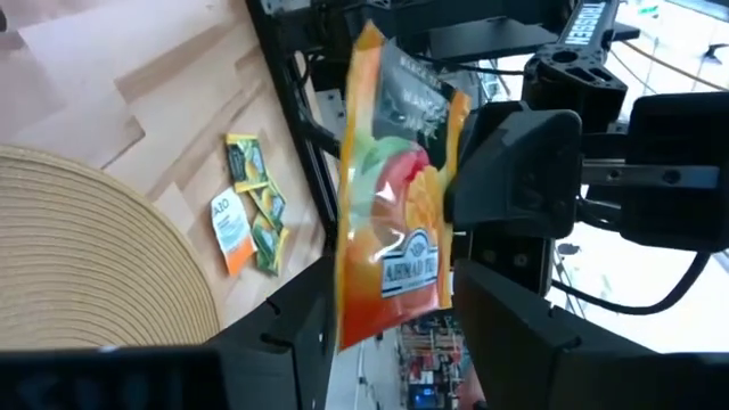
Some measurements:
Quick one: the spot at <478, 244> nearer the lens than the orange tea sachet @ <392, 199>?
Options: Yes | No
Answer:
No
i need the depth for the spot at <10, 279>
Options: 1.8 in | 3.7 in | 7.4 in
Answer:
7.4 in
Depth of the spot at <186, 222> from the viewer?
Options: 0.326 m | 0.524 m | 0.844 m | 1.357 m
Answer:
0.326 m
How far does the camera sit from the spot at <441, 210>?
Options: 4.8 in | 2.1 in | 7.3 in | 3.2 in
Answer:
4.8 in
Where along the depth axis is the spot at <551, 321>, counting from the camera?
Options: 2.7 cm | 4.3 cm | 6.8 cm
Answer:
6.8 cm
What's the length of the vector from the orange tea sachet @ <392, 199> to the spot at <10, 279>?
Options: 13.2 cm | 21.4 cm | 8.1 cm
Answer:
21.4 cm
